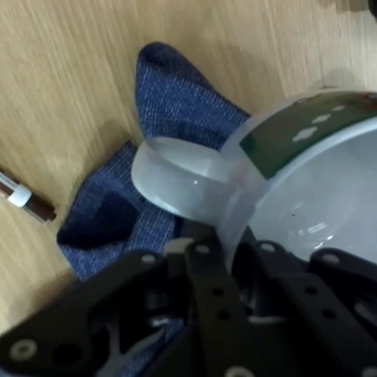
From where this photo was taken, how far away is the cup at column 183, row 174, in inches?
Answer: about 5.5 inches
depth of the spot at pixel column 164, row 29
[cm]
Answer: about 26.5 centimetres
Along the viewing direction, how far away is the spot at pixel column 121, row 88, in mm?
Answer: about 279 millimetres
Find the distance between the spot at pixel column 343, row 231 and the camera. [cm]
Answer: about 21.4 centimetres
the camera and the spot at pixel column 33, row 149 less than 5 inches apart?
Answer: nope
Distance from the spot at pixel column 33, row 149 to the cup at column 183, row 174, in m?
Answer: about 0.192 metres
